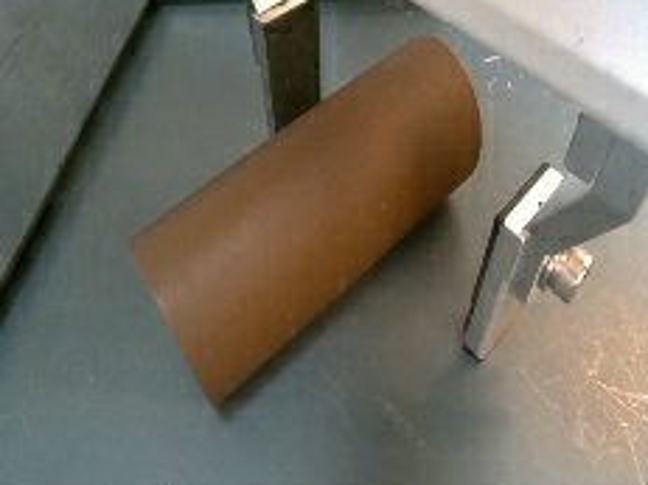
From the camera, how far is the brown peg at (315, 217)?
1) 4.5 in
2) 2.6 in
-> 1
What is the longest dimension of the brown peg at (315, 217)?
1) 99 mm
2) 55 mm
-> 1
